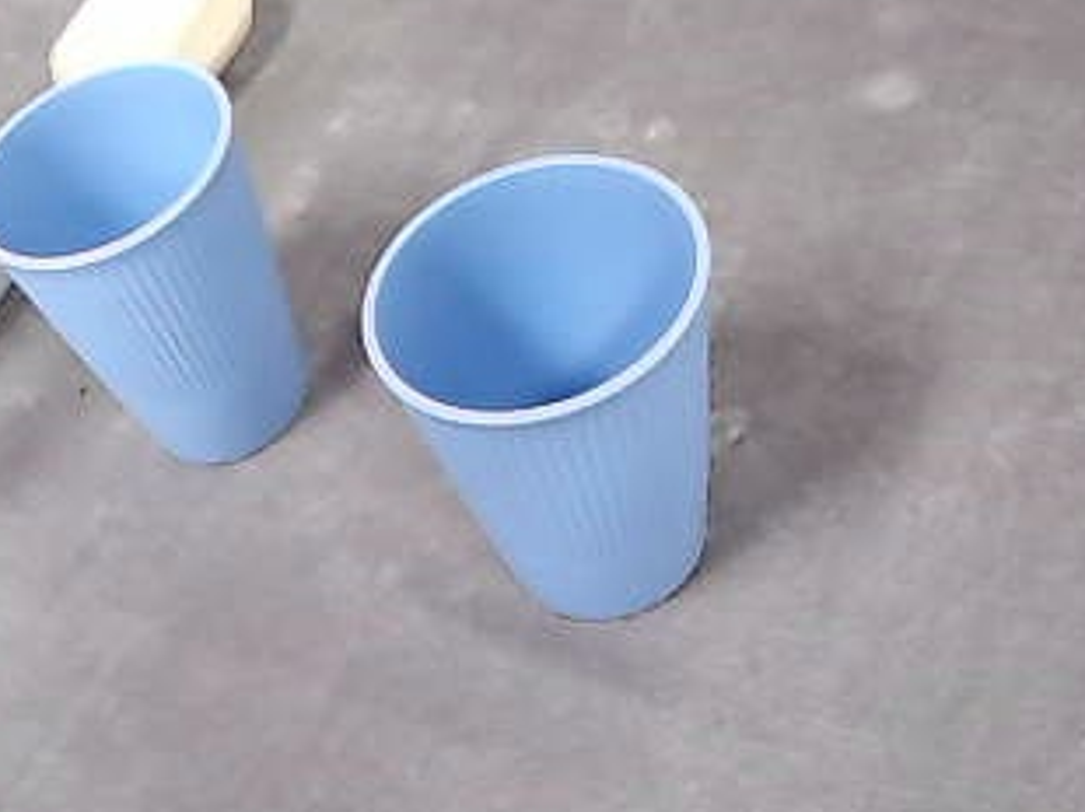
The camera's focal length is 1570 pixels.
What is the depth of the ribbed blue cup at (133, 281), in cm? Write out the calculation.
Physical span ≈ 11.8 cm
Endpoints: (73, 84), (187, 459)
Apparent span = √((187 − 73)² + (459 − 84)²) = 392 px
Distance = focal length × physical span / apparent span = 1570 × 11.8 / 392 = 47.3 cm
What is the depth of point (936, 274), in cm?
46.1
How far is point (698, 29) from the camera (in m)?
0.549
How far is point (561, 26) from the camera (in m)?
0.574
